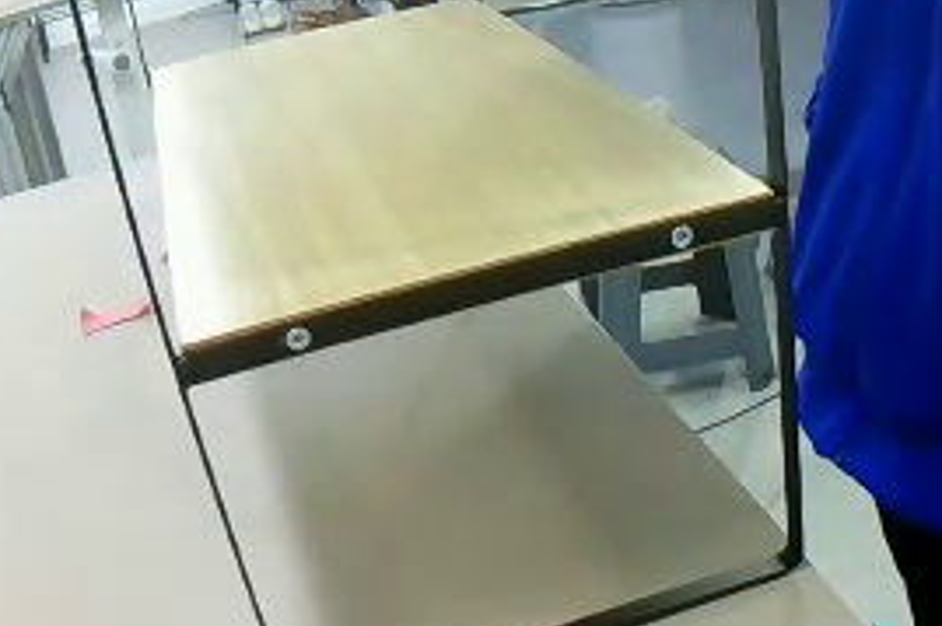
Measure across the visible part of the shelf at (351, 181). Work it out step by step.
True size ≈ 19.9 cm
Edges: (160, 231), (648, 105)
Size in pixels = √((648 - 160)² + (231 - 105)²) = 504 px
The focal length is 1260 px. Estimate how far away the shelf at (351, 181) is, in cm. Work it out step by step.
Distance = focal length × true size / size in pixels = 1260 × 19.9 / 504 = 49.8 cm
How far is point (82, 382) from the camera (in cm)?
70.5
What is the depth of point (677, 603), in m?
0.49
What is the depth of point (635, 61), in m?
4.09
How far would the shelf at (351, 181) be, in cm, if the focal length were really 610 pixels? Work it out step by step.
Distance = focal length × true size / size in pixels = 610 × 19.9 / 504 = 24.1 cm
